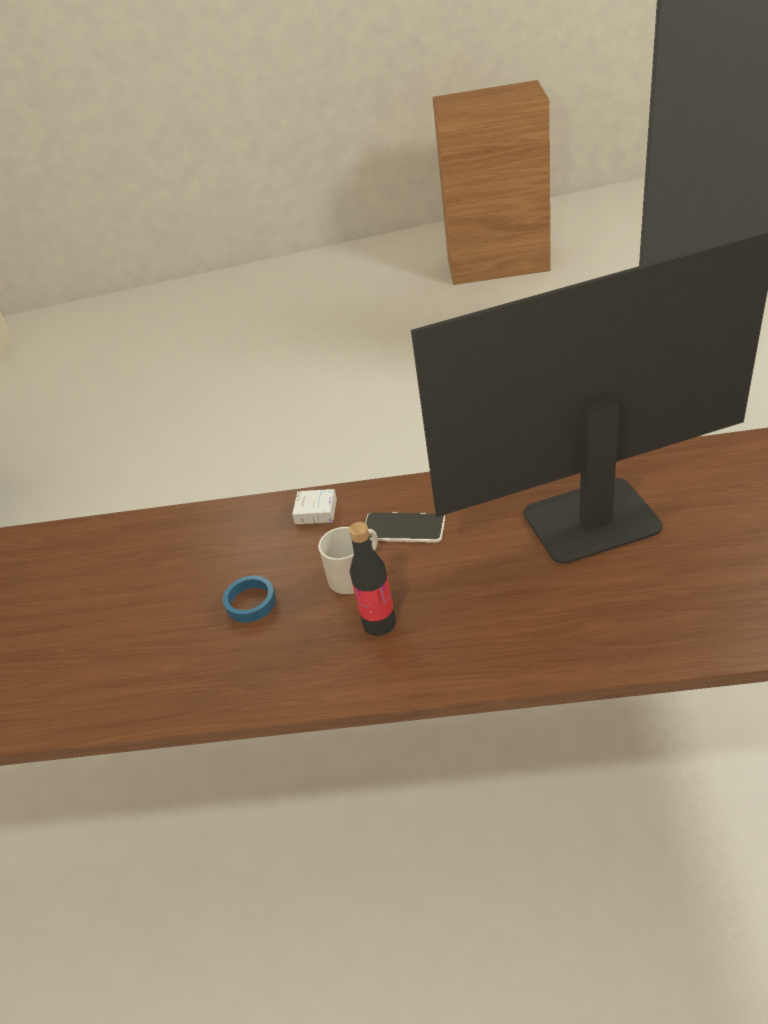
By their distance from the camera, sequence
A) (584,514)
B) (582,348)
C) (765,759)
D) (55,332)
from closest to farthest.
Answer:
(582,348)
(584,514)
(765,759)
(55,332)

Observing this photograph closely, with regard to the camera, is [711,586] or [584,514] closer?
[711,586]

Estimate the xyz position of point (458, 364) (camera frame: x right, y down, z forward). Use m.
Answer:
(0.114, -0.225, 1.276)

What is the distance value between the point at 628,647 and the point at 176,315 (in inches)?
117.62

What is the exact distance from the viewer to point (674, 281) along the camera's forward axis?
129.5cm

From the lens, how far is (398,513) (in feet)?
5.48

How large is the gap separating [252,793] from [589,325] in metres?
1.31

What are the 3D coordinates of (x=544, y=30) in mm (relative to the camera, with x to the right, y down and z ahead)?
(702, -2107, 3663)

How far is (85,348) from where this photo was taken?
368.3 centimetres

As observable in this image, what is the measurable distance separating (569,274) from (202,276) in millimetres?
1745

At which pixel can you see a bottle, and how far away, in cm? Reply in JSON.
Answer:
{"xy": [370, 584], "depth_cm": 136.9}

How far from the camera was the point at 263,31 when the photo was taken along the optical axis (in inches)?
136.56

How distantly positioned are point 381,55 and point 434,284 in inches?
39.37

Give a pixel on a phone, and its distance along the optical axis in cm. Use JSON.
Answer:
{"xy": [406, 526], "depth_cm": 163.9}

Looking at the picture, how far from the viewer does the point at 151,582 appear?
5.365 feet

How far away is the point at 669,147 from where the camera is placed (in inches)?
89.56

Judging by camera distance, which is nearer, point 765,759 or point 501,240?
point 765,759

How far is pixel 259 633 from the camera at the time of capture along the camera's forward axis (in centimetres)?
149.9

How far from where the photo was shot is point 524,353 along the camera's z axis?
129.9cm
